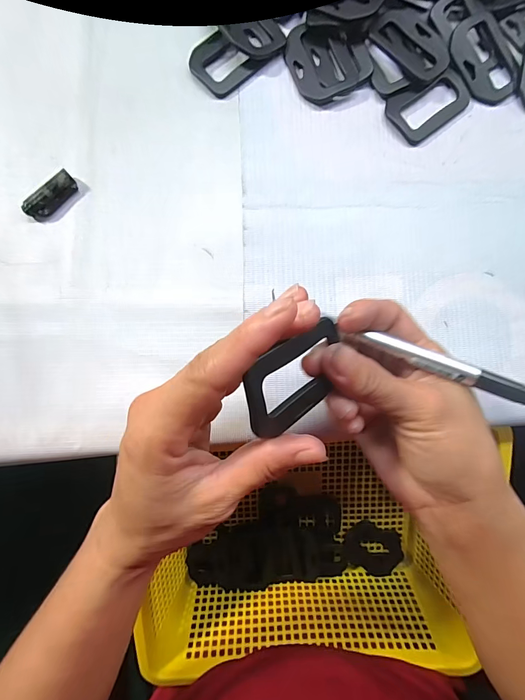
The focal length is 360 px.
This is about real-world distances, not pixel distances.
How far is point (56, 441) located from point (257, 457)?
160 millimetres

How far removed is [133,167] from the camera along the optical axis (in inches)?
10.04

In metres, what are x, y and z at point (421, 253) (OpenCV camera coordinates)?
(0.113, -0.069, 0.255)

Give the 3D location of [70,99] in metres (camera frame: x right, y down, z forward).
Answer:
(-0.137, -0.179, 0.256)

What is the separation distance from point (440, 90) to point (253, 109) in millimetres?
141

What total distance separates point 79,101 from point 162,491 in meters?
0.27

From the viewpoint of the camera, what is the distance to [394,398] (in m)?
0.17

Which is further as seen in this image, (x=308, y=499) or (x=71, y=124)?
(x=308, y=499)

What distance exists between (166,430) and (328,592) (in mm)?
343

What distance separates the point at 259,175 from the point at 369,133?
3.44 inches

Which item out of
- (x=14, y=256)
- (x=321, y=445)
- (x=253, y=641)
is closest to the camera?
(x=321, y=445)

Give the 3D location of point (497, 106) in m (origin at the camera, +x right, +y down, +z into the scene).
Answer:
(0.175, -0.182, 0.268)

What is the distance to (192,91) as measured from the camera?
260 millimetres

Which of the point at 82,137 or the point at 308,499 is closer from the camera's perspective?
the point at 82,137

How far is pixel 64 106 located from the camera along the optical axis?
0.26 metres

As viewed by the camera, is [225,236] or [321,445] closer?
[321,445]

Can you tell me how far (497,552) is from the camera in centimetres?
17.0

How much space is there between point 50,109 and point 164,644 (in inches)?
17.95

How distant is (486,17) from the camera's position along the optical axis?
0.26 meters

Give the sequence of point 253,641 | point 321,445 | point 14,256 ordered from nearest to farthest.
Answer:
point 321,445
point 14,256
point 253,641

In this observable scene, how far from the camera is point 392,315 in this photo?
18.3cm

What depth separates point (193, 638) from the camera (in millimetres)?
342

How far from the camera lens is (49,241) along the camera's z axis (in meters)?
0.25
